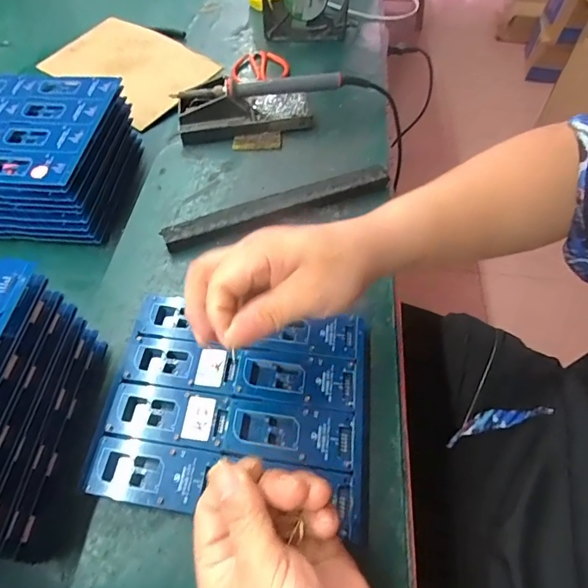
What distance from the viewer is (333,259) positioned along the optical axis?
253 mm

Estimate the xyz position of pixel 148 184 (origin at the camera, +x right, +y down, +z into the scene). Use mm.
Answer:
(-166, -124, 468)

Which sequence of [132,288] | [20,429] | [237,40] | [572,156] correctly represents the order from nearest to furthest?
1. [20,429]
2. [572,156]
3. [132,288]
4. [237,40]

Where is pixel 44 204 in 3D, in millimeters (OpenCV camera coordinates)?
(-239, -85, 385)

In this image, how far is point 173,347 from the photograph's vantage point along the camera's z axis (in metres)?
0.348

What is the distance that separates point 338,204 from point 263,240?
0.210m

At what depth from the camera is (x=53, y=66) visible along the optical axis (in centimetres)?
59.7

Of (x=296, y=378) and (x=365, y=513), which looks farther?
(x=296, y=378)

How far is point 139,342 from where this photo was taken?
352 millimetres

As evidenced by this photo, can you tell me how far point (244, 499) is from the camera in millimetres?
222

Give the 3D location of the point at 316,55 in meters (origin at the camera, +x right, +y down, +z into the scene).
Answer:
(0.031, -0.365, 0.650)

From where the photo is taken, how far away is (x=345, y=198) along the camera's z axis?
1.477 ft

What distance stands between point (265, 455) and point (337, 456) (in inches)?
1.97

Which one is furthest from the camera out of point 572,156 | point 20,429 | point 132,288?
point 132,288

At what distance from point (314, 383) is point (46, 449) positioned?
20.1 cm

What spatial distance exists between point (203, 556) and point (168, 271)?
0.251m

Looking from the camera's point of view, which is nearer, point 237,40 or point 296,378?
point 296,378

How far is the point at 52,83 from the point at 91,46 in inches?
8.12

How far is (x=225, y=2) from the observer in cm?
69.6

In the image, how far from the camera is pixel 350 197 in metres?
0.452

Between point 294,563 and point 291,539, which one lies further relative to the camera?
point 291,539

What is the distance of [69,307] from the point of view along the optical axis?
0.318 meters

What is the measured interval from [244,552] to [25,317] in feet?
0.649
